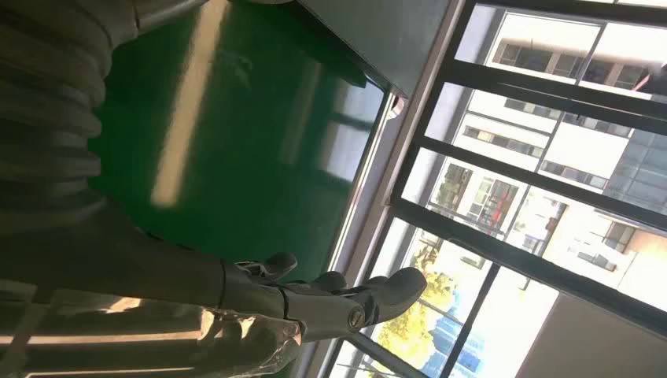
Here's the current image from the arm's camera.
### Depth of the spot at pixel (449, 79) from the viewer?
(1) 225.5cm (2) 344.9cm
(1)

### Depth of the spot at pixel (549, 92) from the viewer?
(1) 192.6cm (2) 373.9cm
(1)

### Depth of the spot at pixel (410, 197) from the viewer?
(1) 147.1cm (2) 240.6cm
(2)

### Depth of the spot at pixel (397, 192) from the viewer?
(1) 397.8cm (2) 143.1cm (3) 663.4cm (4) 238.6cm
(4)

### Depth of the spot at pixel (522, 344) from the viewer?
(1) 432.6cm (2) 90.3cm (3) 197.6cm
(3)

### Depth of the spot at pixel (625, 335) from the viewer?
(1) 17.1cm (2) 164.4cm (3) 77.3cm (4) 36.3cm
(2)

